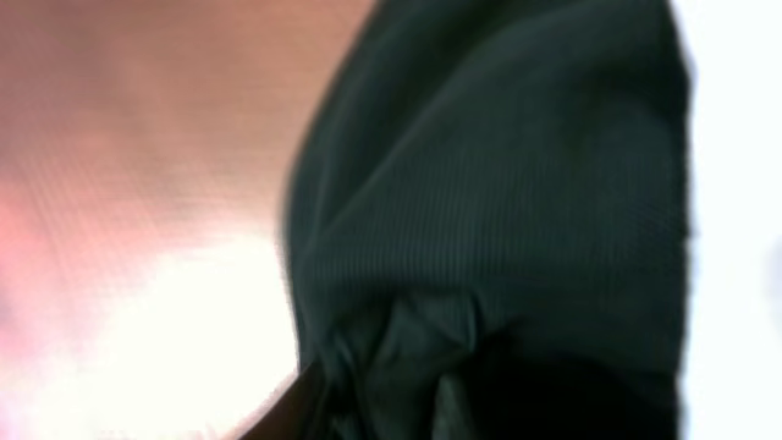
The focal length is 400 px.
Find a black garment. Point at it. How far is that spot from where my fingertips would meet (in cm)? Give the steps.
Where the fingertips would meet: at (387, 361), depth: about 9.5 cm
Black garment: at (486, 213), depth: about 11.0 cm
Ahead = object depth - fingertip depth = 11.0 - 9.5 = 1.5 cm
Right of the fingertips: about 2.7 cm
Down from the fingertips: about -3.6 cm
Total distance = sqrt(ahead^2 + right^2 + down^2) = sqrt(1.5^2 + 2.7^2 + (-3.6)^2) = 4.7 cm
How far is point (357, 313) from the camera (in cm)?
10.8
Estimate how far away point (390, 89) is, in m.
0.121
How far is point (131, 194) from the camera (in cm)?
15.4
